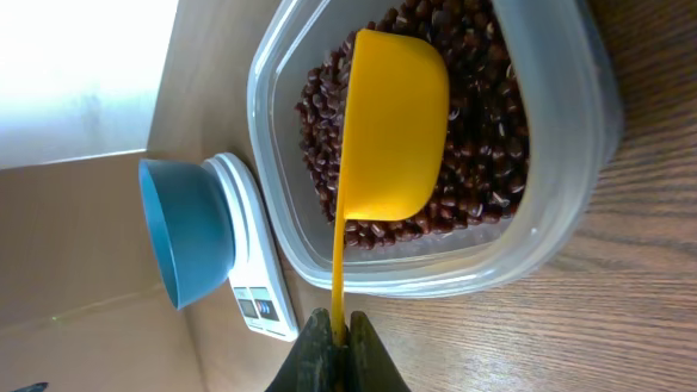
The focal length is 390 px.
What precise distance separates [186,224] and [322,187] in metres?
0.217

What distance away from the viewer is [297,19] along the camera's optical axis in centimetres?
15.3

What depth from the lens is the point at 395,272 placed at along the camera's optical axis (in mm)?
130

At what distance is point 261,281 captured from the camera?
41.1cm

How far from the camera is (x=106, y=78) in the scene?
72.4 cm

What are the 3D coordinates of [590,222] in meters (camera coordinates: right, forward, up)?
(0.091, 0.145, -0.010)

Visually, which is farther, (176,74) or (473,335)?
(176,74)

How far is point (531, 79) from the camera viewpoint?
0.255 feet

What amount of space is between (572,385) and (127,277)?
1.178 m

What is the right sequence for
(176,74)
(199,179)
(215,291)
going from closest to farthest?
(199,179) < (176,74) < (215,291)

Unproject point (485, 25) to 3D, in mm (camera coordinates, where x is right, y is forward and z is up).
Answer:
(44, 123, 55)

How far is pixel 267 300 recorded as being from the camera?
0.412 meters

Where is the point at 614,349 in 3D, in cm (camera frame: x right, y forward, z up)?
(10.1, 14.8, -5.8)

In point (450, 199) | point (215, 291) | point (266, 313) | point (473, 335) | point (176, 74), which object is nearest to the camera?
point (450, 199)

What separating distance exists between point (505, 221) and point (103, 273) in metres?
1.197

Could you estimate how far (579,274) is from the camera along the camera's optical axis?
15.3cm

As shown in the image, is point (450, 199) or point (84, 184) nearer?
point (450, 199)

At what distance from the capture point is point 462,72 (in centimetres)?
13.2

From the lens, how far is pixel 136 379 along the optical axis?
1045 mm

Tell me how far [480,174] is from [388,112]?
42mm

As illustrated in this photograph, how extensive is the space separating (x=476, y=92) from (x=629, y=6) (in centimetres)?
5.4

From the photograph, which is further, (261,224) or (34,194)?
(34,194)

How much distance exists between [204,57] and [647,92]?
0.500 m
